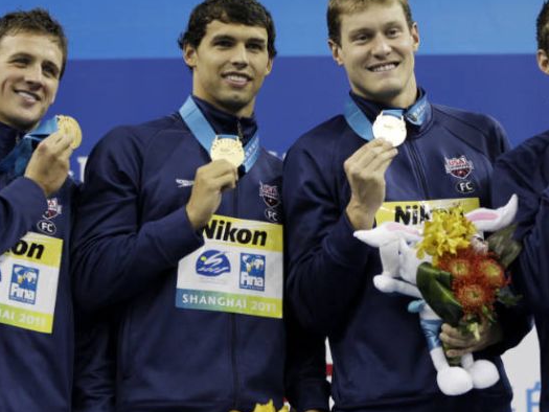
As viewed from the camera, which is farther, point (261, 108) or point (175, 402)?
point (261, 108)

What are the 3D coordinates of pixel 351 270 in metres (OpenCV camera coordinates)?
(0.25, 0.21, 7.45)

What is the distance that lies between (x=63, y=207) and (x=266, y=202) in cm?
72

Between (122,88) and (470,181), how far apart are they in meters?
3.03

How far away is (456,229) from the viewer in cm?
713

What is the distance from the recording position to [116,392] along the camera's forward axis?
7928mm

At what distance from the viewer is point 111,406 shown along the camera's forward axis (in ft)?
26.0

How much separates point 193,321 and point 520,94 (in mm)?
3220

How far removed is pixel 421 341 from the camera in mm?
7612

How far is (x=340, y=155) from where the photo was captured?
8029 millimetres

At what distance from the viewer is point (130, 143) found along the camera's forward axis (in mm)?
8139

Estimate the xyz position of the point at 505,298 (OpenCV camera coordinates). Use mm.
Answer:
(720, 288, 7137)

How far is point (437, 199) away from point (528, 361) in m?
2.22

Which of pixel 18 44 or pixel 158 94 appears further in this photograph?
pixel 158 94

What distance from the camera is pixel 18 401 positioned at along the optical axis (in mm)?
7517

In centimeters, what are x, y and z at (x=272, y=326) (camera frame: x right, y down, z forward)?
(-1, 42, 795)

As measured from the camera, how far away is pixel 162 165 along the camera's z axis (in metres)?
8.08

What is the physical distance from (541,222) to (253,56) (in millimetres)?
1562

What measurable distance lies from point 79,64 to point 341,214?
3.11m

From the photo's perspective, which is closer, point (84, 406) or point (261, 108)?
point (84, 406)

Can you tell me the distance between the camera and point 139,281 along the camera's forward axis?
25.2 ft
